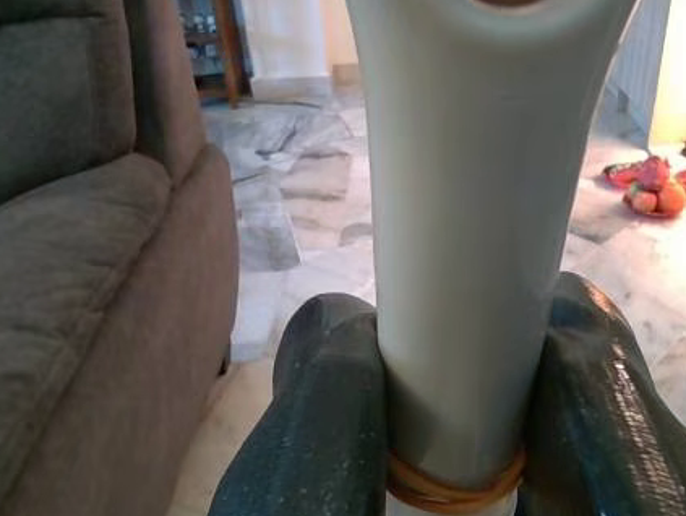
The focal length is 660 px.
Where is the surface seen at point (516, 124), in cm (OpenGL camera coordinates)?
(1.6, 1.2, -5.9)

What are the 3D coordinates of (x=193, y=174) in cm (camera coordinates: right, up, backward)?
(-22.9, 12.9, -105.9)

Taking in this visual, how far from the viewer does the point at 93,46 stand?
2.975 ft

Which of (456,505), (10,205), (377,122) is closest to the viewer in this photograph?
(377,122)

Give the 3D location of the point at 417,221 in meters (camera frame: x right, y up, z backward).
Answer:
(0.007, 0.004, -0.066)

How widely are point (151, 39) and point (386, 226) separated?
100.5 cm

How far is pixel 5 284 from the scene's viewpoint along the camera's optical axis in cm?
64.6

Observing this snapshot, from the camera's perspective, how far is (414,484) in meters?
0.085

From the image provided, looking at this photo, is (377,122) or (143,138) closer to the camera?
(377,122)

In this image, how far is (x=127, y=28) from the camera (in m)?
0.948

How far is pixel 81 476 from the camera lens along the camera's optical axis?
2.013 ft

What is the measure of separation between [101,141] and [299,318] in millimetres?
889

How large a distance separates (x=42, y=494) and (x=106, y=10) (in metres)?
0.634

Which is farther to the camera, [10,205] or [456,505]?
[10,205]

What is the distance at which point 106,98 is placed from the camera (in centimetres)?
91.9

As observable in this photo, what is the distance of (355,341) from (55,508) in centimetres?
57.7

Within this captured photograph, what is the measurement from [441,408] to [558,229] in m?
0.025

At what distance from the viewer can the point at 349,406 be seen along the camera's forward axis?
7.1 cm

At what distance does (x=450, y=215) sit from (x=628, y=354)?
0.103 feet

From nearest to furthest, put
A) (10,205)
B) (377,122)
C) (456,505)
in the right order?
(377,122), (456,505), (10,205)

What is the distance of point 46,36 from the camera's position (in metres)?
0.894

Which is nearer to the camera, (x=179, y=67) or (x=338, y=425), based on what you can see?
(x=338, y=425)

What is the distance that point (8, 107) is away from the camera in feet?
2.926
